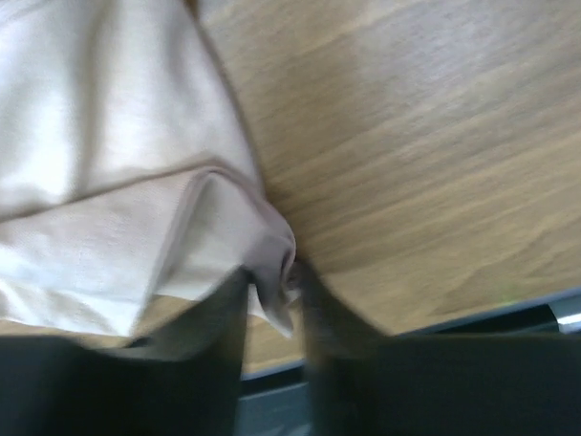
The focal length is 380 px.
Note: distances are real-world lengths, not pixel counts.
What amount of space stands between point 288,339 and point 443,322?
0.071m

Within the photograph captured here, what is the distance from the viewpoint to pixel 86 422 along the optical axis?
0.037 m

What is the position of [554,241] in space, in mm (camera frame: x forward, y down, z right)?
(139, 9, 98)

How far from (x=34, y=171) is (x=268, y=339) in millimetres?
119

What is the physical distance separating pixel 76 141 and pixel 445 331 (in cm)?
16.6

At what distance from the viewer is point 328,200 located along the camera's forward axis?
0.436 feet

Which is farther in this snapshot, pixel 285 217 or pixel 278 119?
pixel 285 217

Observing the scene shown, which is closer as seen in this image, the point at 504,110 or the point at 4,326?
the point at 504,110

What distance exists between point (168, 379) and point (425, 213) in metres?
0.108

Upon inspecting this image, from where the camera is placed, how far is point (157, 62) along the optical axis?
0.107 meters

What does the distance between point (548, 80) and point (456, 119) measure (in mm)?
26

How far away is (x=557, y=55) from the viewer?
0.103 meters

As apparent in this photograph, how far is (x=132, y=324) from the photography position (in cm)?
16.5

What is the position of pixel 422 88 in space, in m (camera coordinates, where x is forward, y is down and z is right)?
(0.110, -0.038, 0.038)

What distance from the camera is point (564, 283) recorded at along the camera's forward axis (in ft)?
0.494

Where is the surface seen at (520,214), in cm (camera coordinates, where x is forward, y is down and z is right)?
(13.3, -0.1, 8.1)

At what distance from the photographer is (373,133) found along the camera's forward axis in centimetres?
11.8

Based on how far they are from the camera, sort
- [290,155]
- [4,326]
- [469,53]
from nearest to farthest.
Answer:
1. [469,53]
2. [290,155]
3. [4,326]

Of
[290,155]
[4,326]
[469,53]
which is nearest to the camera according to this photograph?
[469,53]

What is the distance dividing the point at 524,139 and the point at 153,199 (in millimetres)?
121

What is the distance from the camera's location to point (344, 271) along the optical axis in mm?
151

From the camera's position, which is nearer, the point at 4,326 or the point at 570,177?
the point at 570,177

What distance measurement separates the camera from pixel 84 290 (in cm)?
15.0
